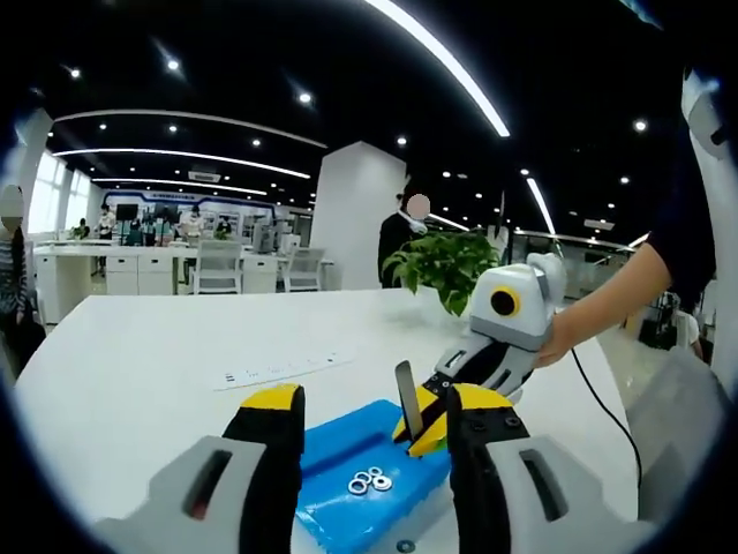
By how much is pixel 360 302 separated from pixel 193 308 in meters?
0.645

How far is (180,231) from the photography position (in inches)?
145.92

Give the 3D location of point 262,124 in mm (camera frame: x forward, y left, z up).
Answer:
(2972, 1751, 2414)

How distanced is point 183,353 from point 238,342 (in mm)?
133

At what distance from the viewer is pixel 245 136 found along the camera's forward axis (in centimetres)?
335.1

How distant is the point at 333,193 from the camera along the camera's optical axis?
357.5 centimetres

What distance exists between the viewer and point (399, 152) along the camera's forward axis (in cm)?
374.6

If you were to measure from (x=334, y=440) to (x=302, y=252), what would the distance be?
2.766 meters

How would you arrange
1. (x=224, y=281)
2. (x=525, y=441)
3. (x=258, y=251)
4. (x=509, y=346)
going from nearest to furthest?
(x=525, y=441) → (x=509, y=346) → (x=224, y=281) → (x=258, y=251)

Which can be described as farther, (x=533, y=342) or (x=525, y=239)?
(x=525, y=239)

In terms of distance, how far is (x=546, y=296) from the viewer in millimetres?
168

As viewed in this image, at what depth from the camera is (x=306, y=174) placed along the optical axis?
4944 millimetres

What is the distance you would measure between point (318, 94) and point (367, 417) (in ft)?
10.803

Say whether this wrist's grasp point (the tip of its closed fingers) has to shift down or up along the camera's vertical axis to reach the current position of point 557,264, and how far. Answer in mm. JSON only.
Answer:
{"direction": "up", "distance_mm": 70}

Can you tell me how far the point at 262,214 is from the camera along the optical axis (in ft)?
17.505

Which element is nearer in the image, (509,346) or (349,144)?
(509,346)

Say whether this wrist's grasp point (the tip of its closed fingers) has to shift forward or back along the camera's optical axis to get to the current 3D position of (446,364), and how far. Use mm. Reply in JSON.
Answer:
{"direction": "forward", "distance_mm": 81}

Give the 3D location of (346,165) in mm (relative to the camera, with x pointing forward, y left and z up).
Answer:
(3414, 415, 1705)

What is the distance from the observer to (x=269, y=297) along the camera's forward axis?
35.05 inches

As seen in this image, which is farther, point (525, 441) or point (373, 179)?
point (373, 179)

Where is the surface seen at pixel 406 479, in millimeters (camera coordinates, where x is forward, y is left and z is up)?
(187, -34, -209)

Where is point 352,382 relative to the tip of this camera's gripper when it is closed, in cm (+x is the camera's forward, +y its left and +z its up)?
(27.2, 4.0, -12.0)

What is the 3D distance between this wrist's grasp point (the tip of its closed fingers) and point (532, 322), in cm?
13.6

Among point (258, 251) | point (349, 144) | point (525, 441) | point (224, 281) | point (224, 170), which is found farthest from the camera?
point (224, 170)

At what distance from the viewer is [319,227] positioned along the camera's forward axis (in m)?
3.763

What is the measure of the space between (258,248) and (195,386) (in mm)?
3214

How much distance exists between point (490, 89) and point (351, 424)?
115.44 inches
